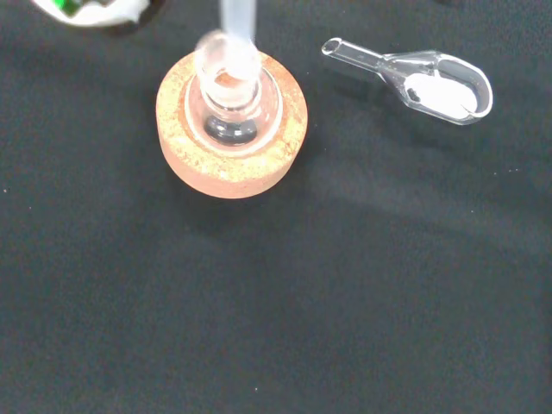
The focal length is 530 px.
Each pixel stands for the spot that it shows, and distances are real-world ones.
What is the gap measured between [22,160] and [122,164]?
4.9 cm

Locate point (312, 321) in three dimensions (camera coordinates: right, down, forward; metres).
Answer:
(0.018, 0.060, 0.278)

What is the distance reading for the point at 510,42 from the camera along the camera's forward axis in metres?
0.36

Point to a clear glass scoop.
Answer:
[427, 80]

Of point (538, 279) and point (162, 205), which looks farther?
point (538, 279)

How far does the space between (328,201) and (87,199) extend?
0.13m

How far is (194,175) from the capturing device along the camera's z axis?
0.884 feet

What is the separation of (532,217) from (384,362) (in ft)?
0.43

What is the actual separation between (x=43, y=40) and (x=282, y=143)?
5.84 inches

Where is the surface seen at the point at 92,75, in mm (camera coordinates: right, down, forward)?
(-104, -74, 296)

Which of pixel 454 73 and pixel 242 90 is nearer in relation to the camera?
pixel 242 90

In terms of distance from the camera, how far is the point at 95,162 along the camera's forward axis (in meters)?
0.28

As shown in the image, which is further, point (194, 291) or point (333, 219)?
point (333, 219)

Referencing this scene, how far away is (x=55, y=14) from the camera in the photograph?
303 mm

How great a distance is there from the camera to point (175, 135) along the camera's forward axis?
26.3cm

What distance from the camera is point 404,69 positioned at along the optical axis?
316 millimetres

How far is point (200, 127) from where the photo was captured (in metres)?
0.27

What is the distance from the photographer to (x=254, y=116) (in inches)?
10.44
